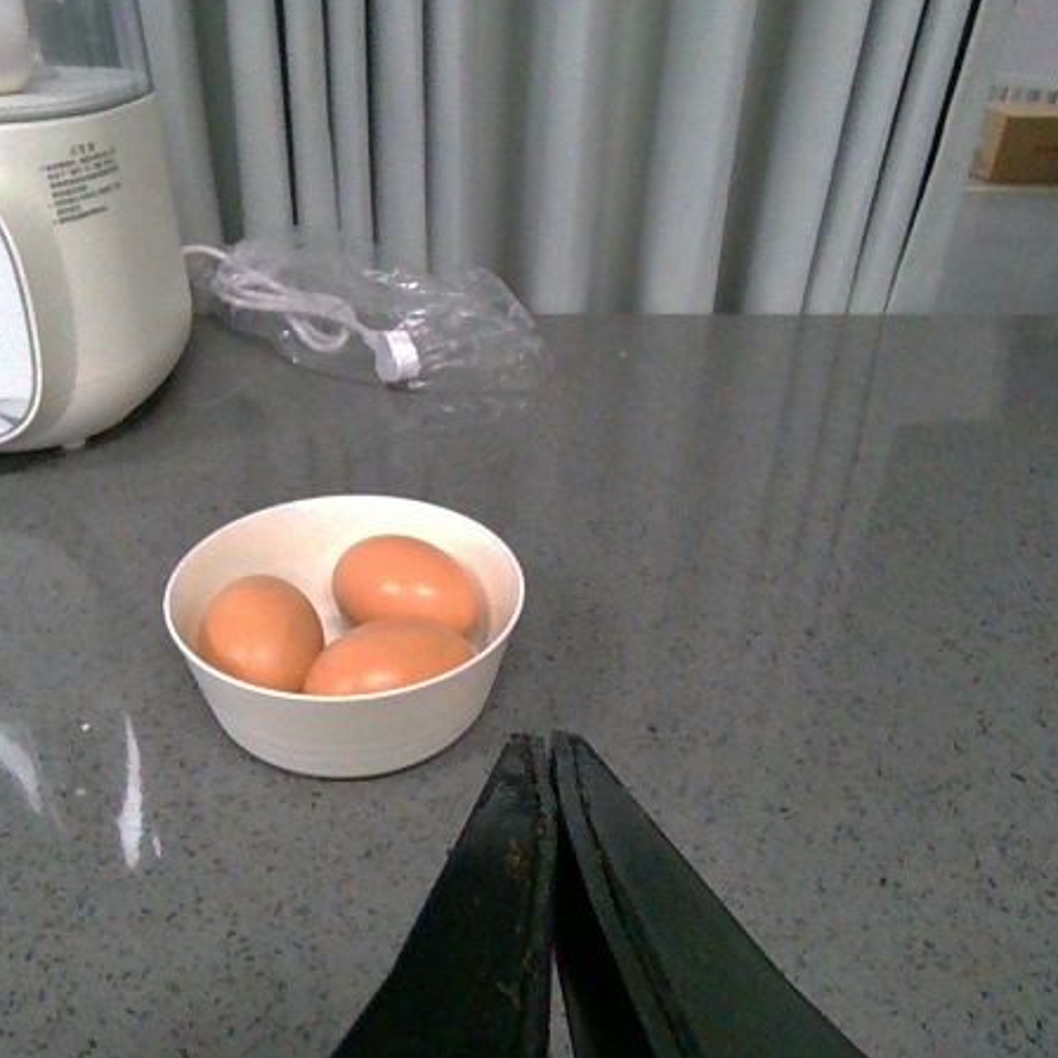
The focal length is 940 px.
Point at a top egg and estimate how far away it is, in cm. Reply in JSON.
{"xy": [388, 575], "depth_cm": 33.2}
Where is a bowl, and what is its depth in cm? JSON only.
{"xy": [379, 733], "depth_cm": 27.9}
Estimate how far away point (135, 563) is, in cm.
41.0
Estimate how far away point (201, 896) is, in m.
0.263
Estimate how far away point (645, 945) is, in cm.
6.9
